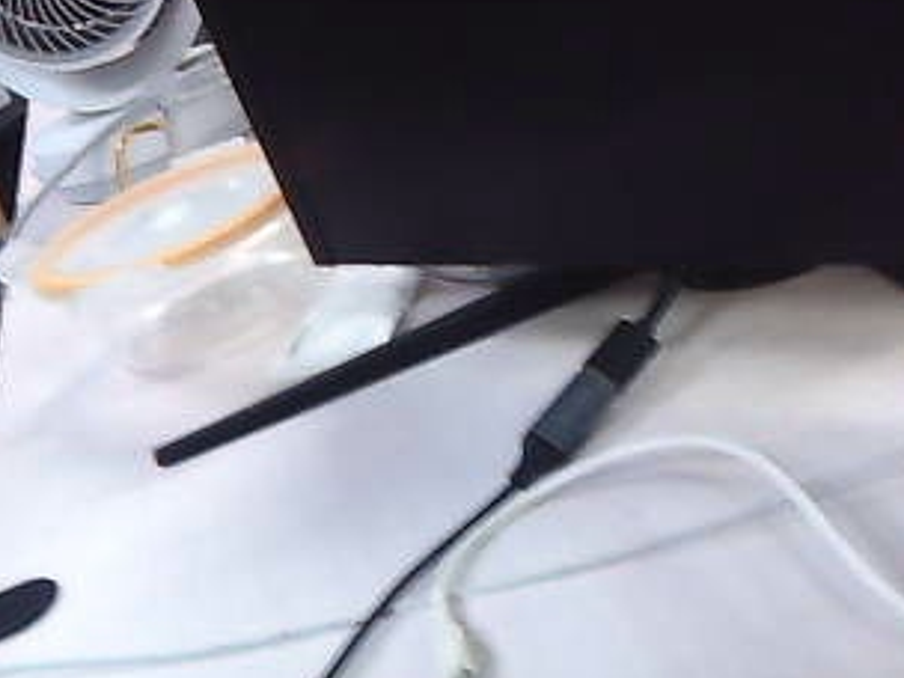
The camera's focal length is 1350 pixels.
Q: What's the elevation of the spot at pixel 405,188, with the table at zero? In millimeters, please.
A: 83 millimetres
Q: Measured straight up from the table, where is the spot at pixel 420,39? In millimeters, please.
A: 147 millimetres
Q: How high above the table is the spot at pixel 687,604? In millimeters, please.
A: 0 millimetres
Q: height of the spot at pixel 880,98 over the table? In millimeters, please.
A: 107 millimetres
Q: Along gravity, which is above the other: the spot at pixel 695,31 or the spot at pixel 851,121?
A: the spot at pixel 695,31
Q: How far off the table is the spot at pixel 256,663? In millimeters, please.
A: 0 millimetres
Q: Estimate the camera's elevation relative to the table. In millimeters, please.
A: 271 millimetres
